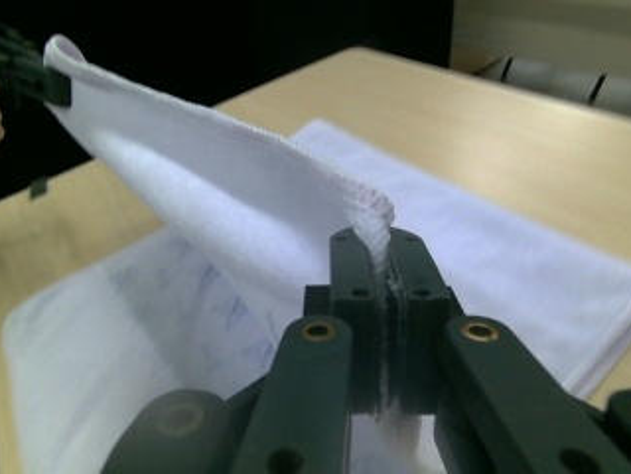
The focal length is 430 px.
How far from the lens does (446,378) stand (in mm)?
71

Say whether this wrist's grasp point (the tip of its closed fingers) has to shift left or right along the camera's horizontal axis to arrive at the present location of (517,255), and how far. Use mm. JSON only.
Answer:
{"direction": "right", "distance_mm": 140}

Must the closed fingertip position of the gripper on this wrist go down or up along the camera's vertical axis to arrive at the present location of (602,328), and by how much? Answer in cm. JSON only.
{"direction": "down", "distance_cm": 5.2}

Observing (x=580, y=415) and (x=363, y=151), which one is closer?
(x=580, y=415)

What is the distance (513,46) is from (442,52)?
1.571ft

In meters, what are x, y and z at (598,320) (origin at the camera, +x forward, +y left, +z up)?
(0.266, -0.182, -0.054)

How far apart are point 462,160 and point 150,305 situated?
0.320 metres

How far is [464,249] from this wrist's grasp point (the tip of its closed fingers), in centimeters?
24.7

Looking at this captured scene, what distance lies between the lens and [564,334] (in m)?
0.264

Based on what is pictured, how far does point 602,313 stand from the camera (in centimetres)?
26.9

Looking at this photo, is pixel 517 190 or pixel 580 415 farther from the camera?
pixel 517 190

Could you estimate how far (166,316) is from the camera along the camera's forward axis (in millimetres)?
347

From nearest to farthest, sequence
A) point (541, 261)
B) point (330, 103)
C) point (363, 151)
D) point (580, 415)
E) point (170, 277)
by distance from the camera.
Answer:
point (580, 415) < point (541, 261) < point (170, 277) < point (363, 151) < point (330, 103)

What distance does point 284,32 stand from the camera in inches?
42.02

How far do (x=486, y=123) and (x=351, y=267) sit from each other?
17.52 inches

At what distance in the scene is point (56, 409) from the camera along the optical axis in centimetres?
30.2

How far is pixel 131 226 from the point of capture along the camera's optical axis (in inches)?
17.87

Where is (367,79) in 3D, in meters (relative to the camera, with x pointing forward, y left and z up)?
(0.620, -0.076, 0.228)

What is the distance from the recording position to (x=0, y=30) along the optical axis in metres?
0.333

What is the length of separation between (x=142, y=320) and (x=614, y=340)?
336 millimetres

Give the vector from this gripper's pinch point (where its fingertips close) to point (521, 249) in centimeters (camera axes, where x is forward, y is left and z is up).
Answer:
(21.2, -14.5, -0.3)

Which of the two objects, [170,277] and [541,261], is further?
[170,277]

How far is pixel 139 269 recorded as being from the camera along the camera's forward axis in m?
0.399

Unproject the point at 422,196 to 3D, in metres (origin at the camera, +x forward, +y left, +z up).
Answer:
(0.395, -0.100, 0.038)

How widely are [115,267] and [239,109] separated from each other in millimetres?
315

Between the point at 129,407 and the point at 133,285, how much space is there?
4.84 inches

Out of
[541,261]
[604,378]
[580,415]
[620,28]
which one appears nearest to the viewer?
[580,415]
